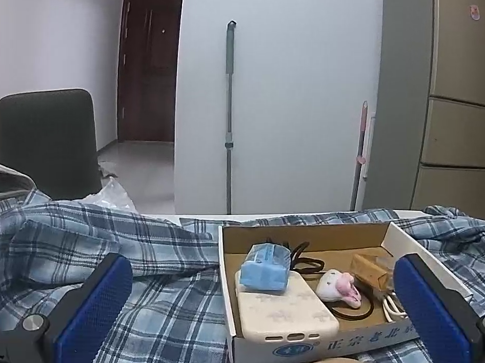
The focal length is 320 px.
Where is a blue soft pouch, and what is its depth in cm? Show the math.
Pixel: (266, 267)
Edges: (242, 263), (288, 272)
Span in the image = sqrt((288 - 242)**2 + (272 - 263)**2) = 47 px
Physical span ~ 4.2 cm
Depth = focal length * physical span / span in the image = 320 * 4.2 / 47 = 28.6 cm
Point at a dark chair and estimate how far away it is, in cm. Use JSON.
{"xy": [51, 142], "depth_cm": 83.3}
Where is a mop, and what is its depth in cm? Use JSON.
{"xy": [230, 116], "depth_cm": 140.2}
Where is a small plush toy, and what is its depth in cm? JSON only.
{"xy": [338, 285], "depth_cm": 29.6}
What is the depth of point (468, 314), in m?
0.066
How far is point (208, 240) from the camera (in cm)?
38.6
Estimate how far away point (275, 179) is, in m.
1.510
